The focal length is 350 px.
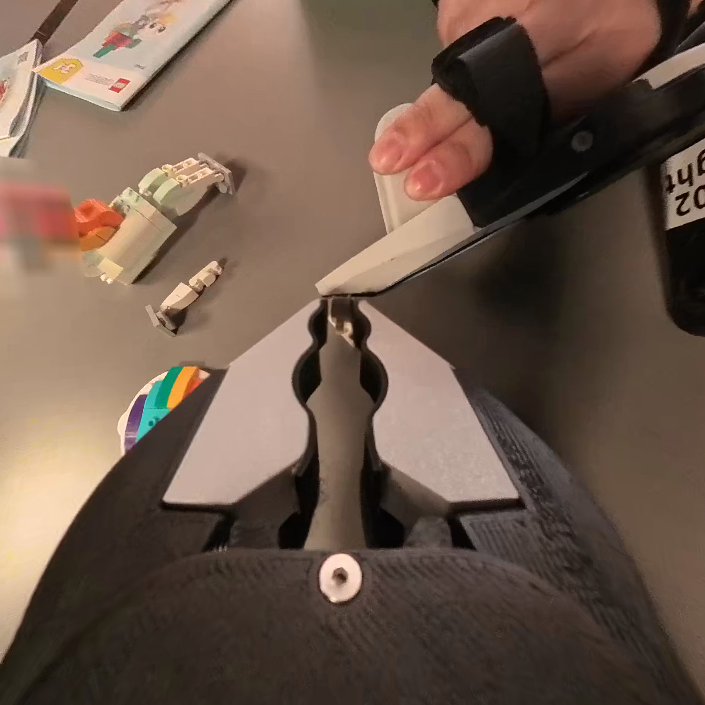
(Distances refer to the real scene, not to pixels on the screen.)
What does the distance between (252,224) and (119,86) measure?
7.75 inches

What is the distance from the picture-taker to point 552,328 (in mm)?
177

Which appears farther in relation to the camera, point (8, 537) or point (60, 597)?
point (8, 537)

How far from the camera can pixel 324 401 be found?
18.4cm

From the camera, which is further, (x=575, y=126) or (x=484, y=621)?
(x=575, y=126)

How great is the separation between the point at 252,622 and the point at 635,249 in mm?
226

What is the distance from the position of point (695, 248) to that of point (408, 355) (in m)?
0.14

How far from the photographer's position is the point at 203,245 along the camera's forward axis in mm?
227

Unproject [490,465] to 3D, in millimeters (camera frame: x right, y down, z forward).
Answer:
(28, 22, 72)

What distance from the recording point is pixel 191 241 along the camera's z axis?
22.9cm

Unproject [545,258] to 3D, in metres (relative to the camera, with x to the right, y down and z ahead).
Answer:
(0.103, -0.051, 0.188)

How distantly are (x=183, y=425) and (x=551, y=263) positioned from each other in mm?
191

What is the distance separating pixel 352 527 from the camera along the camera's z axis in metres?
0.16

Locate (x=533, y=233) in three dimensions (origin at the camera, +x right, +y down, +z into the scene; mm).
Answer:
(100, -67, 193)

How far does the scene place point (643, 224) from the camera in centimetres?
18.5

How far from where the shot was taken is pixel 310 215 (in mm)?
221

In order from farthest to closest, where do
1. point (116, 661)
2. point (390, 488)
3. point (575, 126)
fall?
point (575, 126) → point (390, 488) → point (116, 661)

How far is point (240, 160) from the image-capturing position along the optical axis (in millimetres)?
245

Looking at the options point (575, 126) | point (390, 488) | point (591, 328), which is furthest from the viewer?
point (591, 328)

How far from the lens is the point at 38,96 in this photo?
1.009 feet

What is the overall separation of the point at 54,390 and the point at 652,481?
314mm
